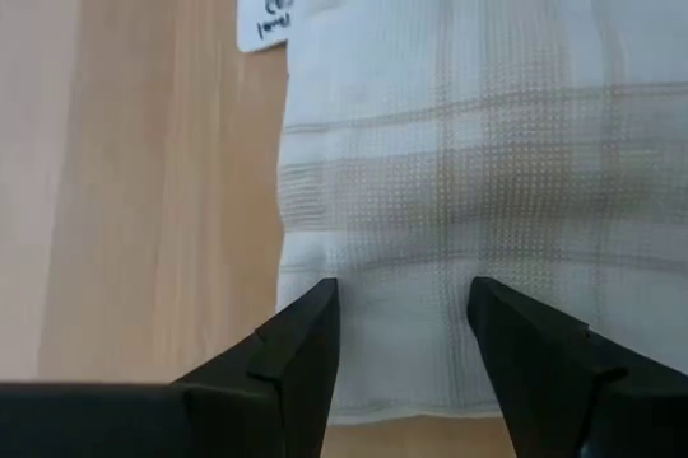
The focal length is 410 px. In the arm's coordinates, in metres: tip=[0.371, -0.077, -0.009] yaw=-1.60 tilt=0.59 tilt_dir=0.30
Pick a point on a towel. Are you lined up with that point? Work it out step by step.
Towel: at (526, 146)
Spot straight below the gripper: (409, 306)
Error right in the picture: about 0.031 m
Error up in the picture: about 0.038 m
Picture right, in the arm's axes = (cos(yaw), sin(yaw)) = (cos(-1.60), sin(-1.60)) = (-0.029, -1.000)
Picture up, in the arm's axes = (-sin(yaw), cos(yaw)) = (1.000, -0.029)
Move = error right * picture right + error up * picture up = 0.031 * (-0.029, -1.000) + 0.038 * (1.000, -0.029) = (0.037, -0.032) m
Goal = tip + move = (0.371, -0.077) + (0.037, -0.032) = (0.408, -0.109) m
Length of the move = sqrt(0.037^2 + (-0.032)^2) = 0.049 m
Lined up (within 0.02 m)? 0.049 >= 0.02, so no
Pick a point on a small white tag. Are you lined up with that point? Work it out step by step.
Small white tag: at (258, 27)
Spot straight below the gripper: (409, 306)
Error right in the picture: about -0.048 m
Error up in the picture: about 0.090 m
Picture right, in the arm's axes = (cos(yaw), sin(yaw)) = (cos(-1.60), sin(-1.60)) = (-0.029, -1.000)
Picture up, in the arm's axes = (-sin(yaw), cos(yaw)) = (1.000, -0.029)
Move = error right * picture right + error up * picture up = -0.048 * (-0.029, -1.000) + 0.090 * (1.000, -0.029) = (0.091, 0.045) m
Goal = tip + move = (0.371, -0.077) + (0.091, 0.045) = (0.462, -0.032) m
Length of the move = sqrt(0.091^2 + 0.045^2) = 0.102 m
Lined up (within 0.02 m)? 0.102 >= 0.02, so no
